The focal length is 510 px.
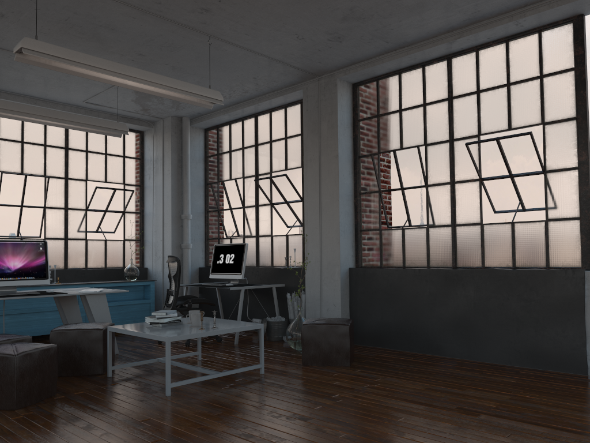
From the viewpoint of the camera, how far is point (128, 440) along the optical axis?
293cm

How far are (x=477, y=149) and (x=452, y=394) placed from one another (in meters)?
2.39

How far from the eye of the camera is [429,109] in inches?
221

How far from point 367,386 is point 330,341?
84cm

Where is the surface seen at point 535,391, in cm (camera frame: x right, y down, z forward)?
(182, 118, 387)

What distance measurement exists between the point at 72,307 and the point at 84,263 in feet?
5.97

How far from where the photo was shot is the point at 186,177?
26.2 ft

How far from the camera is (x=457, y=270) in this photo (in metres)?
5.17

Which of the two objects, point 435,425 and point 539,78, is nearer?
point 435,425

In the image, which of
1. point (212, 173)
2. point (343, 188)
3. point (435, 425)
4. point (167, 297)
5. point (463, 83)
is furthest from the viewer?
point (212, 173)

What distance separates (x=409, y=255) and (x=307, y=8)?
280cm

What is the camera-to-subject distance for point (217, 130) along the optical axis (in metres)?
8.21

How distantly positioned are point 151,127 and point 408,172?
4572 millimetres

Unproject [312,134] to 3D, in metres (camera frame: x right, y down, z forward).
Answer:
(0.22, -1.26, 6.36)

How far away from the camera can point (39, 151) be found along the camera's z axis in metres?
7.34

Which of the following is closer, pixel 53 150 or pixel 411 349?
pixel 411 349

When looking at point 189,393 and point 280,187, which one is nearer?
point 189,393

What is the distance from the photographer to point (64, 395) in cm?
393

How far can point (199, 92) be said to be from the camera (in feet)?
16.0

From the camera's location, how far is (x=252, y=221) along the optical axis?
7.60 meters

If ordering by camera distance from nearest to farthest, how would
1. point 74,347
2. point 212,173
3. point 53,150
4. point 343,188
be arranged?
point 74,347
point 343,188
point 53,150
point 212,173

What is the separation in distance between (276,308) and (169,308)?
1365mm

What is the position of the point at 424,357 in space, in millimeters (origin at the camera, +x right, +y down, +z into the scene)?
(1331, 1244, 5231)
